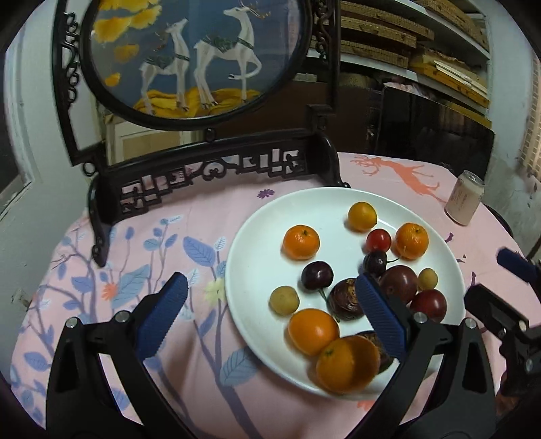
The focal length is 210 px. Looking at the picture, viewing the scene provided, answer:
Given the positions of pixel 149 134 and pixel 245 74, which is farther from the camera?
pixel 149 134

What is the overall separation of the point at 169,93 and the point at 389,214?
0.322 meters

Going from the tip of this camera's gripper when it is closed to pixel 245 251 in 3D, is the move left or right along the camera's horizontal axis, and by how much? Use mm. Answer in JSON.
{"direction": "left", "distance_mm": 24}

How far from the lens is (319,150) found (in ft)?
1.046

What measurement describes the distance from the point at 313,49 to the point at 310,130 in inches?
30.63

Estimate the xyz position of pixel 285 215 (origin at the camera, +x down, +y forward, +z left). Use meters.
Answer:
(0.002, 0.252, -0.018)

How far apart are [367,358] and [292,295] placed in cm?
8.2

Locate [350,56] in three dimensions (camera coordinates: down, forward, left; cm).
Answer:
(-75.5, 73.0, -38.3)

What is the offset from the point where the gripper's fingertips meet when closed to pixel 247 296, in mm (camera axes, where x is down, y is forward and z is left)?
(36, 36, 19)

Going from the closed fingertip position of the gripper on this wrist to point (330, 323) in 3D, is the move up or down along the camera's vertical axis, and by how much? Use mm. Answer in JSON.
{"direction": "down", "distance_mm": 44}

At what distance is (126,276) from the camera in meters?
0.193

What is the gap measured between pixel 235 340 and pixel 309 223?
163 millimetres

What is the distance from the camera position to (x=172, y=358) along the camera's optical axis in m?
0.130

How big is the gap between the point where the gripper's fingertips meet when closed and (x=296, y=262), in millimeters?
91

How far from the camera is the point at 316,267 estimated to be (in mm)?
179

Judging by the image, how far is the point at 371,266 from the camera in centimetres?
18.5

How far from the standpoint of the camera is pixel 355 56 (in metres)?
0.724

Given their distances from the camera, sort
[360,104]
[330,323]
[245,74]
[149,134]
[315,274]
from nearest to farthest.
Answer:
1. [330,323]
2. [315,274]
3. [245,74]
4. [360,104]
5. [149,134]

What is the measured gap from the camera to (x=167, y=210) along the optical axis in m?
0.278

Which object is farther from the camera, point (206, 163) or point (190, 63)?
point (206, 163)

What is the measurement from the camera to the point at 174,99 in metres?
0.203

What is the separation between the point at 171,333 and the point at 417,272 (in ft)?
0.882

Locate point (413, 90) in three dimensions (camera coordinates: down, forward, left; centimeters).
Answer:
(-66.5, 76.8, -76.6)

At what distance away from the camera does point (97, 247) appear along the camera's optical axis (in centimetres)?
19.8

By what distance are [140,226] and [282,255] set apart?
0.659 feet

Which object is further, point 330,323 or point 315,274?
point 315,274

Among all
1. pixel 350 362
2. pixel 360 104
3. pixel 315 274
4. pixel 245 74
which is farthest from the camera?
pixel 360 104
